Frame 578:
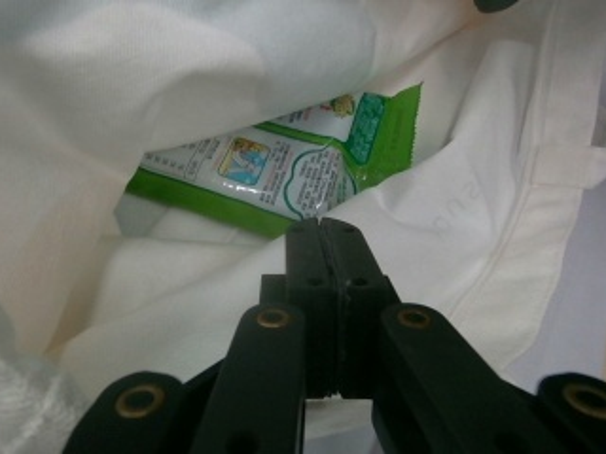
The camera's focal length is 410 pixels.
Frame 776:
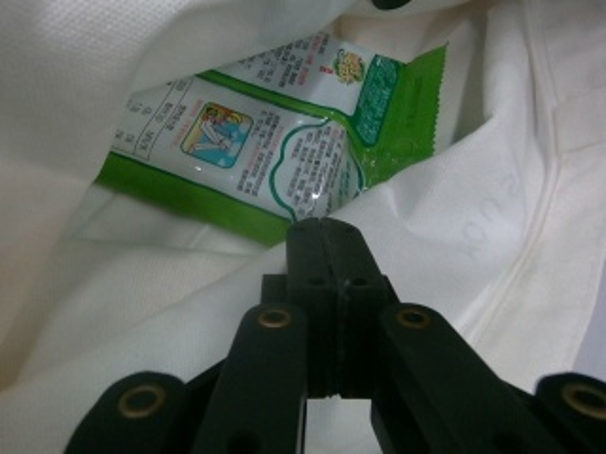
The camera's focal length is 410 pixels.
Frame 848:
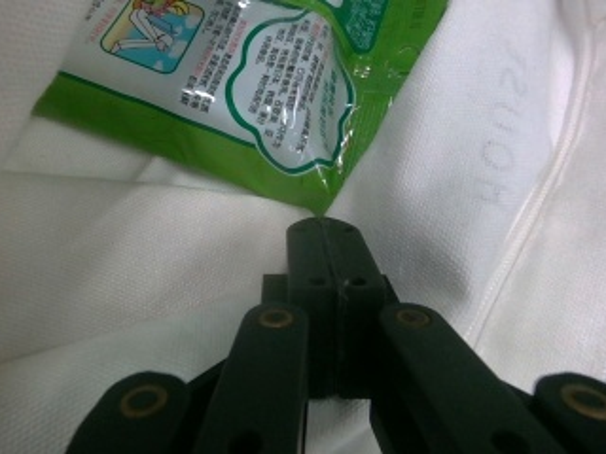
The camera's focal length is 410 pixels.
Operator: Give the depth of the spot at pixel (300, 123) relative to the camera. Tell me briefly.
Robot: 10.9 centimeters from the camera.
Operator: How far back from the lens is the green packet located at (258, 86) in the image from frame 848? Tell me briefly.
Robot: That's 10.9 centimeters.
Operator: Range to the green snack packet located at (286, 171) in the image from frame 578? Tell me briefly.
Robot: Its depth is about 20.3 centimeters.
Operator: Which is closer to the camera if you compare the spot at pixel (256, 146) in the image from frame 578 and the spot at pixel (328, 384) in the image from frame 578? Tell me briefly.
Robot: Going with the spot at pixel (328, 384) in the image from frame 578.
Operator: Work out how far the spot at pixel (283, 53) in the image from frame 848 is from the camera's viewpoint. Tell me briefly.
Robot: Maybe 11.3 centimeters.
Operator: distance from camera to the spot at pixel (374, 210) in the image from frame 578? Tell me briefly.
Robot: Somewhere near 18.4 centimeters.
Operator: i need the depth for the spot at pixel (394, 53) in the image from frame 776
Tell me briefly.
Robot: Estimated at 20.9 centimeters.
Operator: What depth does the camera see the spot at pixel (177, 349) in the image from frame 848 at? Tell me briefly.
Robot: 8.3 centimeters, roughly.
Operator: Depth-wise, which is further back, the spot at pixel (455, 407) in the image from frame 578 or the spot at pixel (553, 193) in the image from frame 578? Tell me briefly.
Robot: The more distant is the spot at pixel (553, 193) in the image from frame 578.
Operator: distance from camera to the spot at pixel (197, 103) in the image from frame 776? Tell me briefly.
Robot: That's 15.3 centimeters.
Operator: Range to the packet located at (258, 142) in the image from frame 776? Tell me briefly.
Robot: Around 15.2 centimeters.
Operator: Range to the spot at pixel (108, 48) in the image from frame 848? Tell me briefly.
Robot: It's 10.1 centimeters away.
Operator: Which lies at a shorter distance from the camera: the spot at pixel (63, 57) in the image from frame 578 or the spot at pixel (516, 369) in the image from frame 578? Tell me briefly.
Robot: The spot at pixel (63, 57) in the image from frame 578 is closest.
